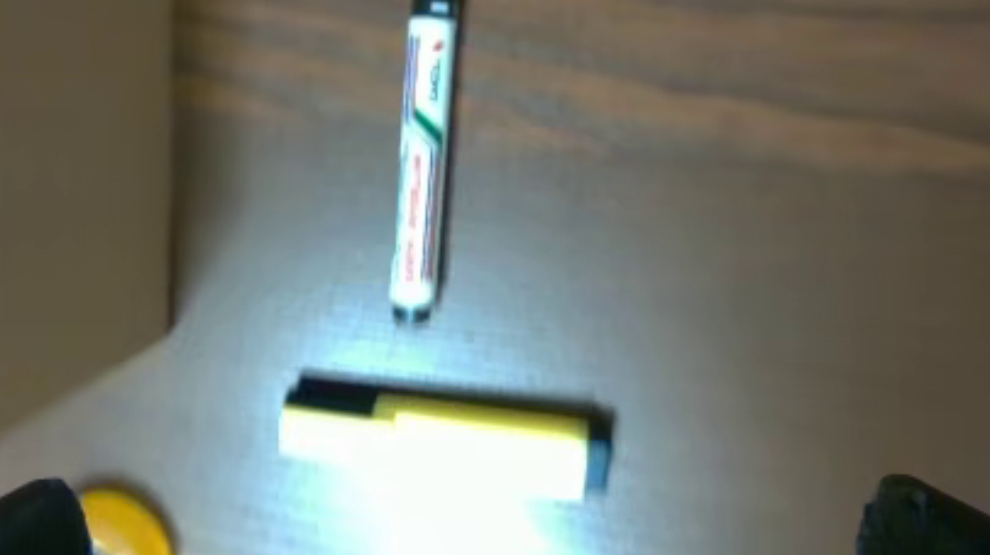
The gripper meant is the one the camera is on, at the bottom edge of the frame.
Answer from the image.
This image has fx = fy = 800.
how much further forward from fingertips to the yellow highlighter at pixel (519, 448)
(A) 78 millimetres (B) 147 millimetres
B

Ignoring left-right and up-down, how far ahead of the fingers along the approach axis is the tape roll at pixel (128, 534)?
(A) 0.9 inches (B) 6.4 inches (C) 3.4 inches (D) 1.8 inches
B

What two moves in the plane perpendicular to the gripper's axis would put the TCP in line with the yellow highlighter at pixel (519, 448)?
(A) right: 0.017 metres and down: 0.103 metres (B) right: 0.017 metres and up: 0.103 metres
A

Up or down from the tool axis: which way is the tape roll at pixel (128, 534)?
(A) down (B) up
A

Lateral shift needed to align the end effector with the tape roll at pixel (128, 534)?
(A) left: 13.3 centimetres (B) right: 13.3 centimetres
A

